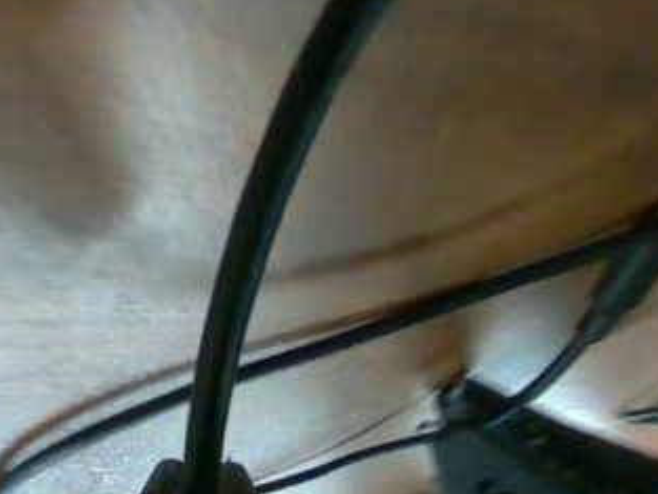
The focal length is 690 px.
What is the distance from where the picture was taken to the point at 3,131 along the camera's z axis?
0.217ft

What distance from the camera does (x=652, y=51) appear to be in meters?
0.105

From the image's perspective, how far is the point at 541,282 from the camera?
17.3 centimetres

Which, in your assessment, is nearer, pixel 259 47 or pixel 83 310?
pixel 259 47

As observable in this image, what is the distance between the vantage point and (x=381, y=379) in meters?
0.188

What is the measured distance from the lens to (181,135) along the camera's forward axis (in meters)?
0.078

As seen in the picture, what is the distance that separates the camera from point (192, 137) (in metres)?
0.079

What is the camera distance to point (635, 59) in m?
0.104

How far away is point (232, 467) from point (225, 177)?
0.038 m

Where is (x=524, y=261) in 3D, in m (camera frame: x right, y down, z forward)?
(0.041, 0.003, 0.155)

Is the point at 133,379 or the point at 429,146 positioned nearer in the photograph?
the point at 429,146

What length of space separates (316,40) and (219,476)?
0.053 metres

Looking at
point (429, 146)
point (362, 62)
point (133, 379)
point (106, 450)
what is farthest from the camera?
point (106, 450)

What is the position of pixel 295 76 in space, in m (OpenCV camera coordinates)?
(-0.004, -0.019, 0.077)

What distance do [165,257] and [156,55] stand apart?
0.037 meters

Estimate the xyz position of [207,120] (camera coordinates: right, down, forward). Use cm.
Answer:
(-1.4, -1.5, 7.8)

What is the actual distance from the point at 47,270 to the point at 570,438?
0.575ft

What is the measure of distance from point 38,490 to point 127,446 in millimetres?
27

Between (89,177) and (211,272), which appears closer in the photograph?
(89,177)

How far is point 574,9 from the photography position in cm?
8.9

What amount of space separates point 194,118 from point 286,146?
1.1 centimetres

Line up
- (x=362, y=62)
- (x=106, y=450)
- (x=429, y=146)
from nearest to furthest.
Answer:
(x=362, y=62), (x=429, y=146), (x=106, y=450)

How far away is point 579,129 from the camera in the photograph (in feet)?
0.376
